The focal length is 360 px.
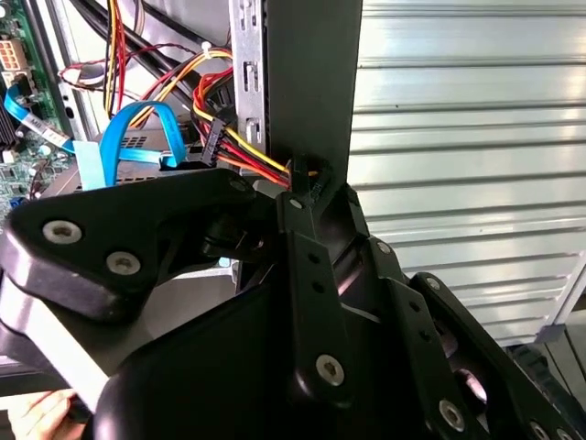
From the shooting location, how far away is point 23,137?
0.278 metres

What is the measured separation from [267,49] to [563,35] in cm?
32.7

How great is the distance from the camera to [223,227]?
0.109 m

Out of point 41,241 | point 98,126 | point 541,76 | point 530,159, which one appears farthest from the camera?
point 530,159

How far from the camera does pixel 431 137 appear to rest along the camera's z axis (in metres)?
0.356

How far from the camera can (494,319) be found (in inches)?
20.60

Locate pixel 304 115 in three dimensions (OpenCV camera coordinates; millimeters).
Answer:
(5, -42, 149)

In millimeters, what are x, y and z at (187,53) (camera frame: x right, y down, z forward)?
(-81, -128, 280)

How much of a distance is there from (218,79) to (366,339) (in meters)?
0.140

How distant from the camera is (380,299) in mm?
102

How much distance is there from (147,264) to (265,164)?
9.0 centimetres

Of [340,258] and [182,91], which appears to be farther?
[182,91]

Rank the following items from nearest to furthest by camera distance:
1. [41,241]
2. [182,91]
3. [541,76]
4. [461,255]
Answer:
1. [41,241]
2. [182,91]
3. [541,76]
4. [461,255]

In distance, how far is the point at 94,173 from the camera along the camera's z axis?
0.118m

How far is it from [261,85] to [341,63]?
0.033m

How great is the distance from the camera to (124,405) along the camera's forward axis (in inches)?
2.08

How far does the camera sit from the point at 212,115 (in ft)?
0.500

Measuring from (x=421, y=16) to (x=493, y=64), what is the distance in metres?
0.086

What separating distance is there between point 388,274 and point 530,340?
0.592 m

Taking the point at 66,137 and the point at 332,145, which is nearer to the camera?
the point at 332,145

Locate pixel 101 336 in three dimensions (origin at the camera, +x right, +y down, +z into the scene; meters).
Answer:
(-0.035, 0.022, 0.066)

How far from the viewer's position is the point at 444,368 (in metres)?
0.080

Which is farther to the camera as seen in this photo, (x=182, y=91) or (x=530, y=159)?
(x=530, y=159)
